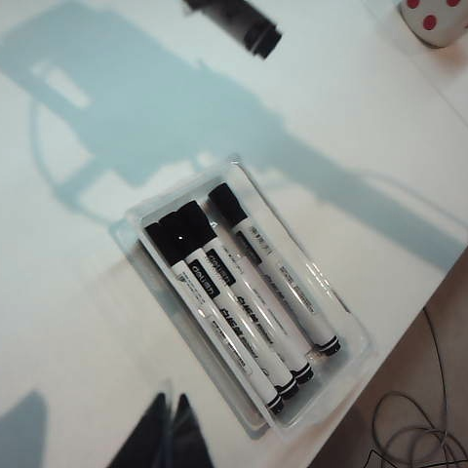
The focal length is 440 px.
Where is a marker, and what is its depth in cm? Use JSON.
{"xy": [279, 277], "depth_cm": 30.9}
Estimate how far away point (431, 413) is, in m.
1.268
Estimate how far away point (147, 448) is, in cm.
7.9
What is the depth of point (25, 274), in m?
0.259
